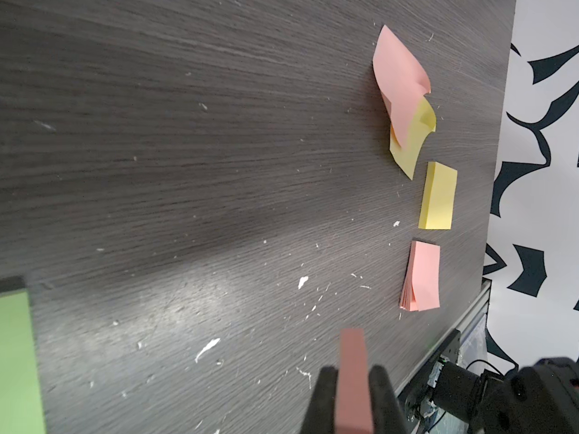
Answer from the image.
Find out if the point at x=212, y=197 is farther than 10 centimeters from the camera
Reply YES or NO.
YES
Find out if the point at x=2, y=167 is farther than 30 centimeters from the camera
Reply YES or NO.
NO
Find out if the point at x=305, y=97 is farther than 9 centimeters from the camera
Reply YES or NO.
YES
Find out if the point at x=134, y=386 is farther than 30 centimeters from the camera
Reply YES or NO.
NO
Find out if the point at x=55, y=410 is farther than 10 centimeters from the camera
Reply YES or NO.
YES
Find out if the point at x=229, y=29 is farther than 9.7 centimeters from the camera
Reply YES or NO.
YES
